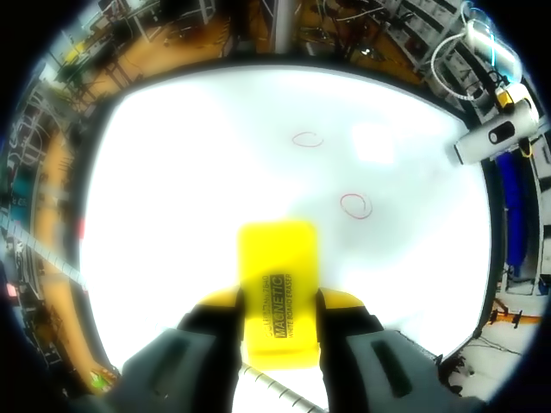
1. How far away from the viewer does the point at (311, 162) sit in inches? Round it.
Somewhere near 8 in.
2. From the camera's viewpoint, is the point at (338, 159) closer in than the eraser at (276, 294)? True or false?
false
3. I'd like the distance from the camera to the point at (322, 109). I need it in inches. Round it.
Looks like 9 in.
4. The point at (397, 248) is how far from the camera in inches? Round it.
Looks like 8 in.
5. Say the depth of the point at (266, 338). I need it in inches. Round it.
Somewhere near 4 in.
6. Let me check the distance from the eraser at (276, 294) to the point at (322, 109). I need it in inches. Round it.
About 9 in apart.
